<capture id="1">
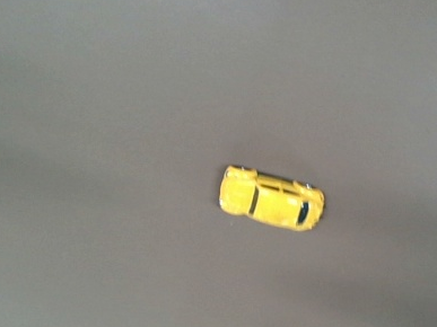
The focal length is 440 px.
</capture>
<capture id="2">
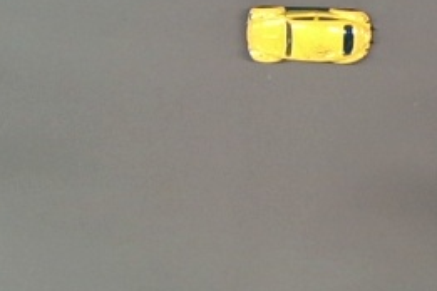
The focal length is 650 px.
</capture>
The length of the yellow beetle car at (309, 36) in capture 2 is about 0.106 meters.
